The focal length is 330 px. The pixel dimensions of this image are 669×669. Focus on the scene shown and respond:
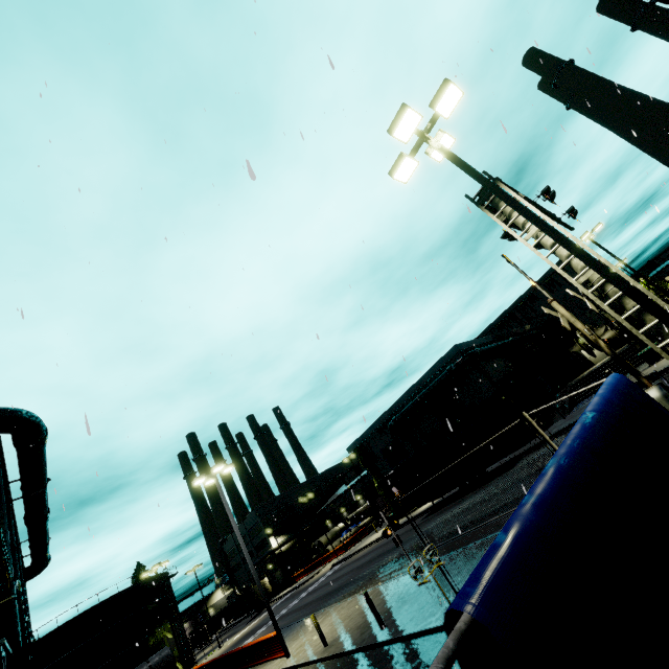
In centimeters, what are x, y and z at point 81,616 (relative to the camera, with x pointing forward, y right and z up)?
(4019, -3045, -3385)

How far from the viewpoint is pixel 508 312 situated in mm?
57594

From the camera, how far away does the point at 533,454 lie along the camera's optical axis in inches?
970

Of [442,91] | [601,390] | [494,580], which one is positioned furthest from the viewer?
[442,91]

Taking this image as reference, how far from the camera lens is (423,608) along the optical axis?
427 inches

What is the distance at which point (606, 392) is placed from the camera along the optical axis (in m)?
3.09

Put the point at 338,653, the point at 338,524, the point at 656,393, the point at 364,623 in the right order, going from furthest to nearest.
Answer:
1. the point at 338,524
2. the point at 364,623
3. the point at 338,653
4. the point at 656,393

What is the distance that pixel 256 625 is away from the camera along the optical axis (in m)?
41.2

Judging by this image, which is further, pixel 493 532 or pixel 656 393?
pixel 493 532

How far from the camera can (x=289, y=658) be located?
53.1 feet

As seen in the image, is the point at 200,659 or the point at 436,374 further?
the point at 200,659

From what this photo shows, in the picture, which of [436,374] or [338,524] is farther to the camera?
[338,524]

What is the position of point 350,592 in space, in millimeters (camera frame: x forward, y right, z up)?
(22453, 1088, -17296)

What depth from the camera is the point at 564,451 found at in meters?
1.99

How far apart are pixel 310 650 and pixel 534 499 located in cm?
1897

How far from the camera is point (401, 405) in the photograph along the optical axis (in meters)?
39.2

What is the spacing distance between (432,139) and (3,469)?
25.0m

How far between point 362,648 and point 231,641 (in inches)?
1801

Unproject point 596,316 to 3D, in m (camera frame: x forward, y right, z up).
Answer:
(41.94, 32.83, 2.29)

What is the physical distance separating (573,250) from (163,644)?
6094 centimetres

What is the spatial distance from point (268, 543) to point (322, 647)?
58951 mm

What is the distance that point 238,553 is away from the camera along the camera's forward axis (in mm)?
74125

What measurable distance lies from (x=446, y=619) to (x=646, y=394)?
153 inches
